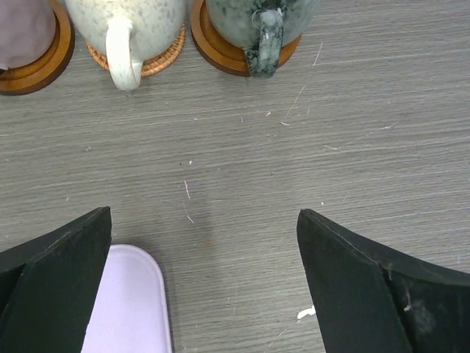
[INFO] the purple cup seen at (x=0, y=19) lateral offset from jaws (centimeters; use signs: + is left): 14.9
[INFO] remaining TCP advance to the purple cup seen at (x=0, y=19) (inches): 6.0
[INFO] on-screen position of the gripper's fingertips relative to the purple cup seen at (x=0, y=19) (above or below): below
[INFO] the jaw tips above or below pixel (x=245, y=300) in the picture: above
